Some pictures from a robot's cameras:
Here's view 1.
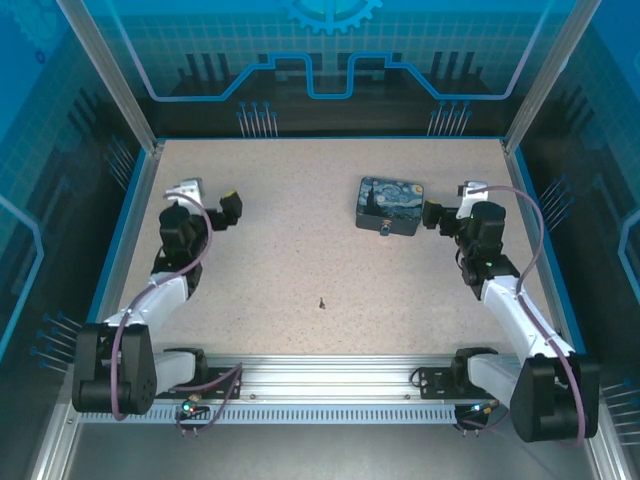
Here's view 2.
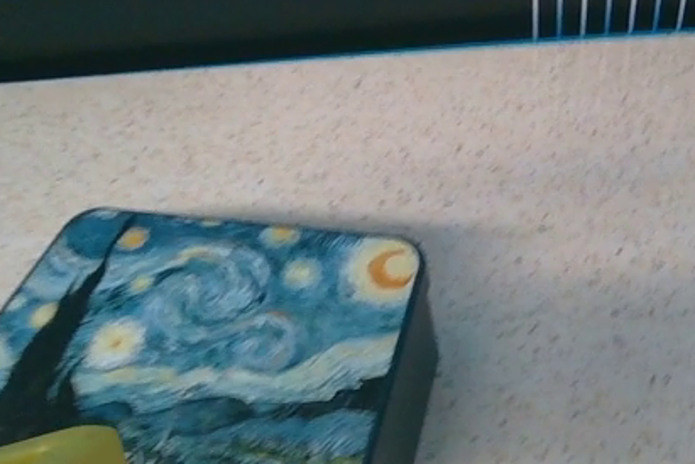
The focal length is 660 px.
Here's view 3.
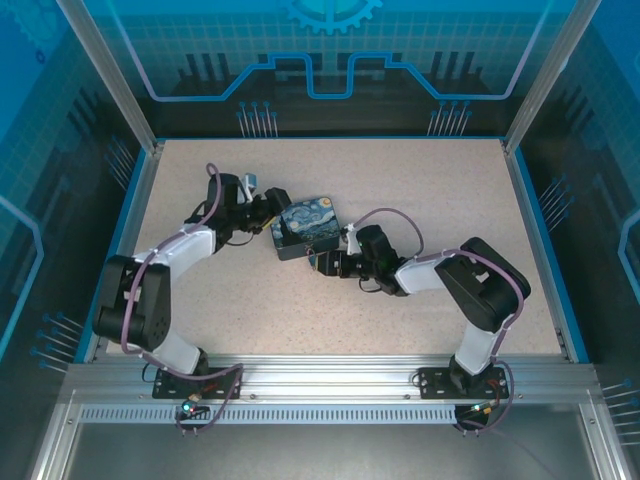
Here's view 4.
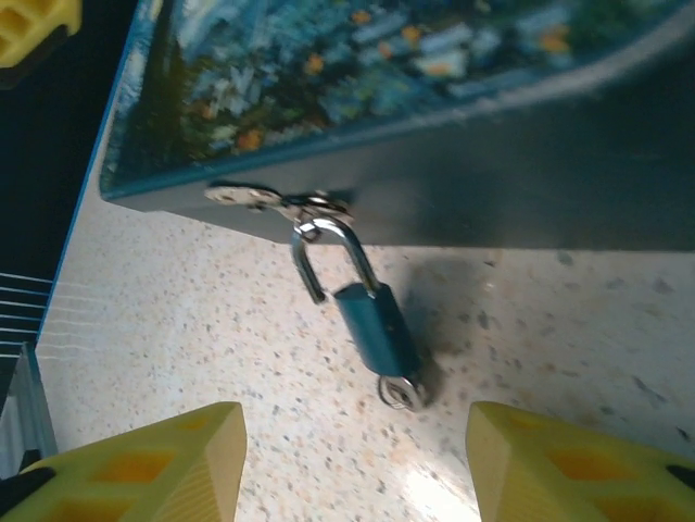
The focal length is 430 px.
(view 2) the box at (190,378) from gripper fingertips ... 0.180 m
